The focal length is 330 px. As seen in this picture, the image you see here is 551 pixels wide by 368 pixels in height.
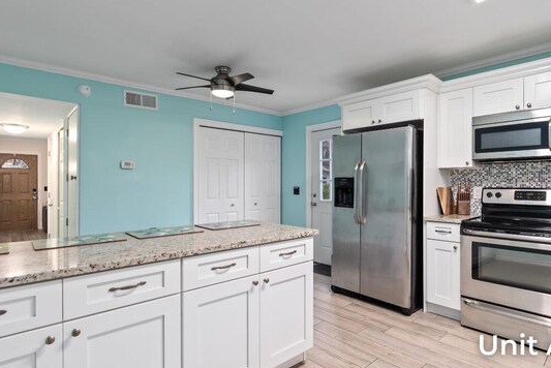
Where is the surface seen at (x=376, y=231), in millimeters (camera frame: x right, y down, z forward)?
(1007, 466, 3213)

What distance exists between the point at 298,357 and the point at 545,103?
2.72 m

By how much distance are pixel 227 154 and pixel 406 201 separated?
104 inches

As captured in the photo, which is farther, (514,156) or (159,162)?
(159,162)

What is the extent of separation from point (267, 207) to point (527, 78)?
11.9 feet

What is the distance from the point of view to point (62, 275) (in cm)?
129

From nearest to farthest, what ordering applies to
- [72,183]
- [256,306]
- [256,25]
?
[256,306], [256,25], [72,183]

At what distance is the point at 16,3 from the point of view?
2217 millimetres

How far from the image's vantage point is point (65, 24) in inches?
97.9

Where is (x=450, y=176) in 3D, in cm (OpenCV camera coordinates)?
(185, -8, 342)

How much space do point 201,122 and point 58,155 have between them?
2998mm

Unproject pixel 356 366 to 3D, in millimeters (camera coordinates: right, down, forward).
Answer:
(550, 1239, 2197)

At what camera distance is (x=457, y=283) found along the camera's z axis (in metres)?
2.83

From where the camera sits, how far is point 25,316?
1.24m

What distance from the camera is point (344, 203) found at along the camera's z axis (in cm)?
353

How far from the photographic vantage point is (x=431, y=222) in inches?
119

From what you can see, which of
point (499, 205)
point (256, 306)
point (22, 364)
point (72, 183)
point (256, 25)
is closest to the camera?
point (22, 364)

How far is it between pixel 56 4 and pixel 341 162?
2720 mm

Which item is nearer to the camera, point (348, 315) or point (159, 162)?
point (348, 315)

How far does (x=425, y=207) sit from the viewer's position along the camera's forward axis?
3078 mm

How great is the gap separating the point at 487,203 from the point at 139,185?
3718 millimetres

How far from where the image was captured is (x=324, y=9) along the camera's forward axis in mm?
2240

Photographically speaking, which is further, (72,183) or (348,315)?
(72,183)
